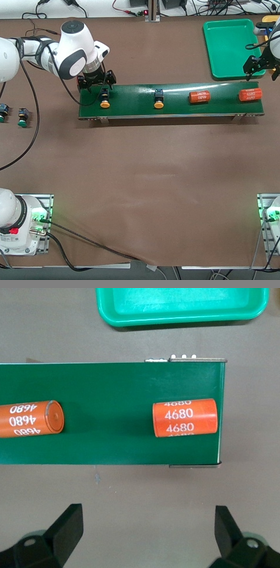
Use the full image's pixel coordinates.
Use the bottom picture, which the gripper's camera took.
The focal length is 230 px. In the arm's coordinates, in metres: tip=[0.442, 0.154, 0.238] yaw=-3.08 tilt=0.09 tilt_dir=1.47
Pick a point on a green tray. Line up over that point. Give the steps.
Green tray: pixel (182, 305)
Spot straight below the gripper: (159, 445)
Error right in the image: about 0.038 m
Error up in the image: about 0.208 m
Image right, in the arm's axes = (cos(yaw), sin(yaw)) = (cos(-3.08), sin(-3.08)) = (-0.998, -0.062)
Image up, in the arm's axes = (-sin(yaw), cos(yaw)) = (0.062, -0.998)
Move = error right * image right + error up * image up = 0.038 * (-0.998, -0.062) + 0.208 * (0.062, -0.998) = (-0.025, -0.210) m
Target = tip + move = (0.442, 0.154) + (-0.025, -0.210) = (0.417, -0.056) m
Length of the move = sqrt((-0.025)^2 + (-0.210)^2) = 0.211 m
Lined up before moving (within 0.02 m)? 0.211 >= 0.02, so no
